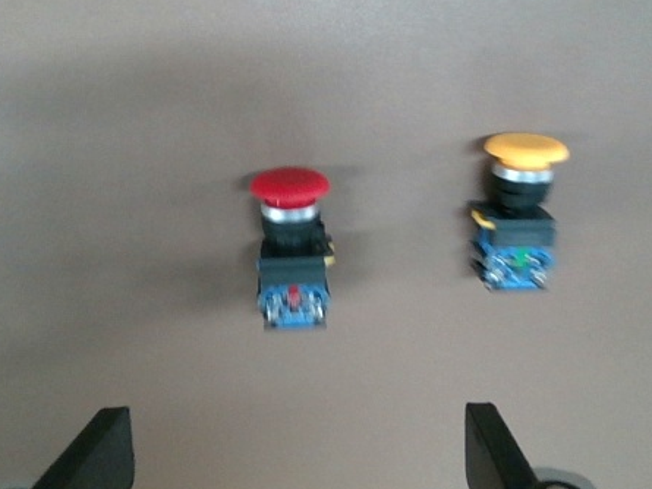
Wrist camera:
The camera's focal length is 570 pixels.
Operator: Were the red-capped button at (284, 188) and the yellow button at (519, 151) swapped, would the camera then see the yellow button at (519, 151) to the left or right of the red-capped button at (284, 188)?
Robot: Left
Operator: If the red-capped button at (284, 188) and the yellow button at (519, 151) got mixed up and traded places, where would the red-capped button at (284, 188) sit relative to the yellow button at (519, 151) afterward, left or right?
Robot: Right
